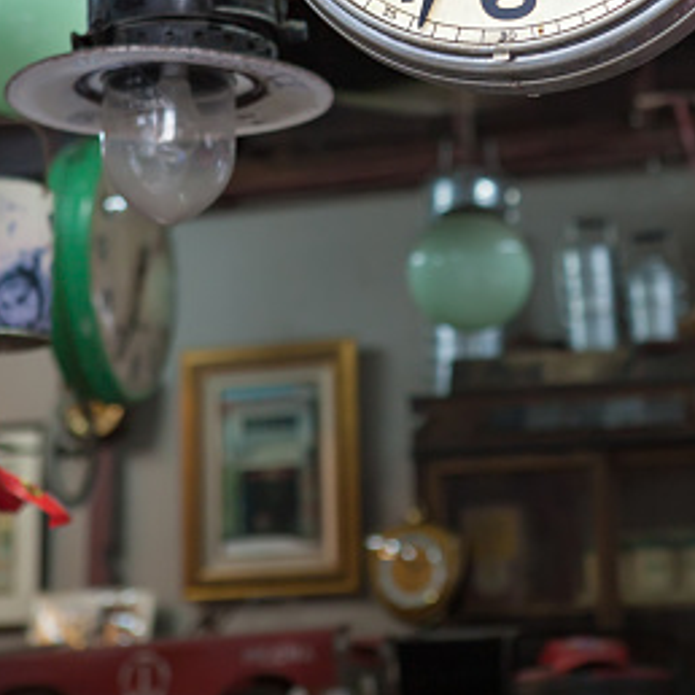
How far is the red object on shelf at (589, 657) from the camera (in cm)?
539.8
